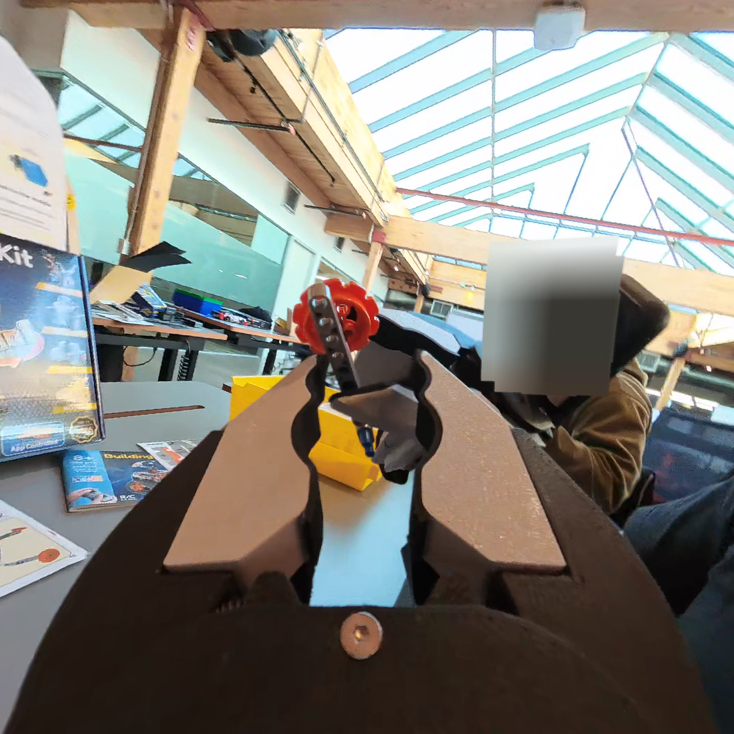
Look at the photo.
Along the camera's viewing axis, the surface at x=44, y=324 is 0.38 meters out.
The surface at x=122, y=97 is at a depth of 3.75 meters.
Seen from the camera, the surface at x=349, y=147 lies at a depth of 5.17 meters.
